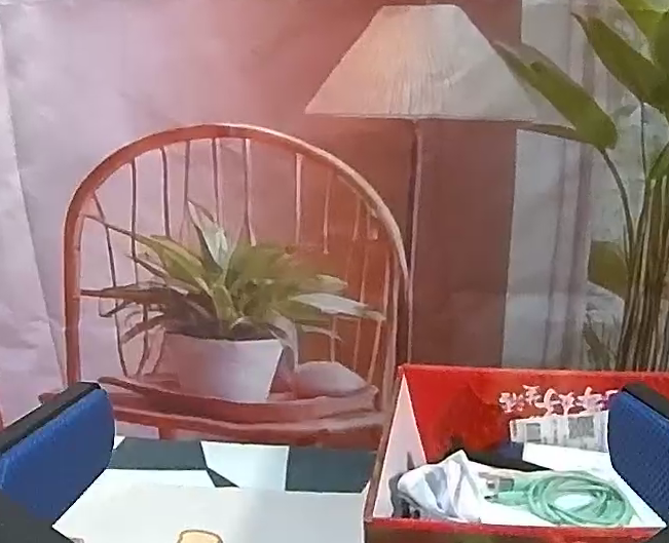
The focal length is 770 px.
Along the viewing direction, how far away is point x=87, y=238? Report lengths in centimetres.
86.8 centimetres

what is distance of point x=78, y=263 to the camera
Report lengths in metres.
0.881 metres

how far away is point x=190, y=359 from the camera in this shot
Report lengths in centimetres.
91.2 centimetres

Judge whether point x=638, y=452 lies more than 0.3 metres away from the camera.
no

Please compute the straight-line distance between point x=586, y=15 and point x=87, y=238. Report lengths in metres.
0.612 metres

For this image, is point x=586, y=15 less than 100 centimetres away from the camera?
yes

